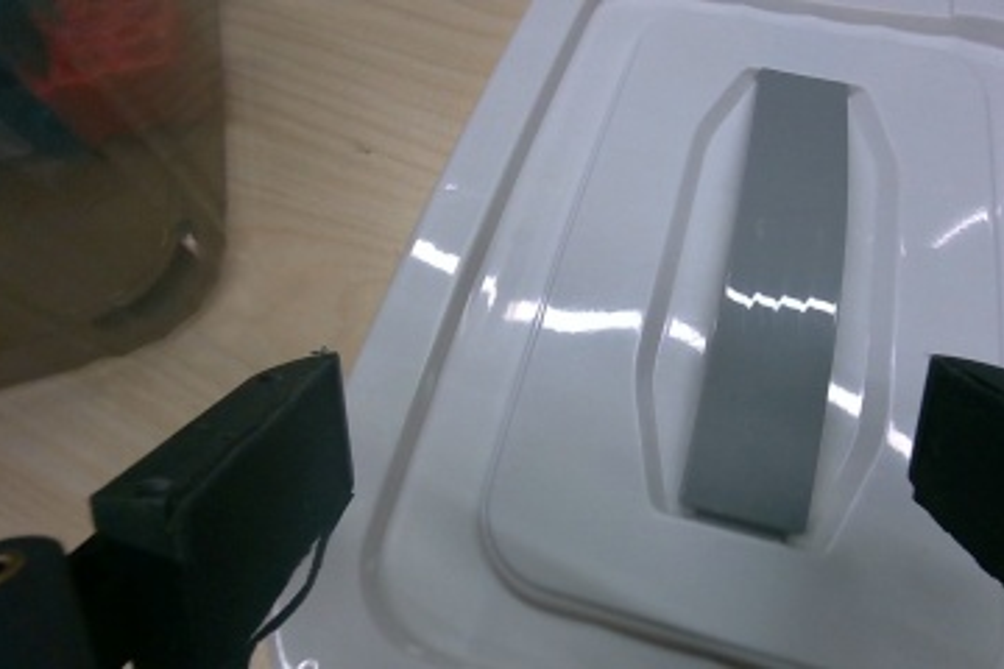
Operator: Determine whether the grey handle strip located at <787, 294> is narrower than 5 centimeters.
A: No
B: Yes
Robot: B
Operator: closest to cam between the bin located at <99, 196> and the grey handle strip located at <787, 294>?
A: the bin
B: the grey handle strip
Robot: B
